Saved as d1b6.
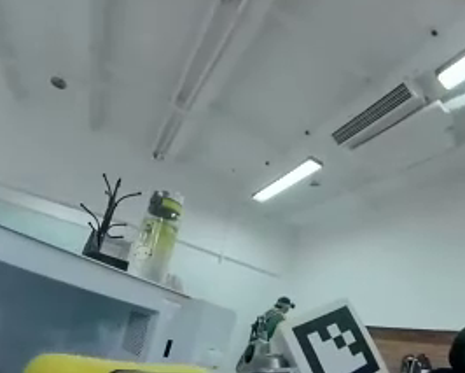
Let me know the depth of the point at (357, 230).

I'd say 4.0 meters.

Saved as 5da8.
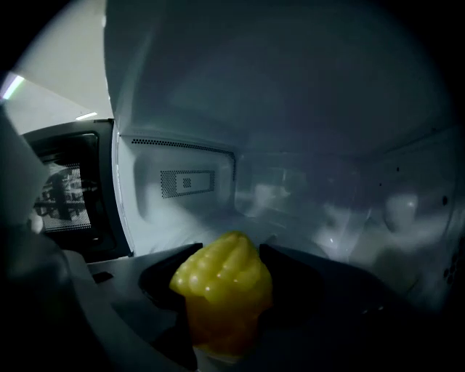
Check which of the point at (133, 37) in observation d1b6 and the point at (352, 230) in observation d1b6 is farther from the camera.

Looks like the point at (352, 230) in observation d1b6.

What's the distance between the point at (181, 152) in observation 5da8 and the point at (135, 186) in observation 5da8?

They're about 0.1 meters apart.

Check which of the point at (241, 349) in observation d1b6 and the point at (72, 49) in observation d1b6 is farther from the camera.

The point at (241, 349) in observation d1b6 lies farther out.

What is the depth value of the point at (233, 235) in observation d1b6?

It's roughly 4.5 meters from the lens.

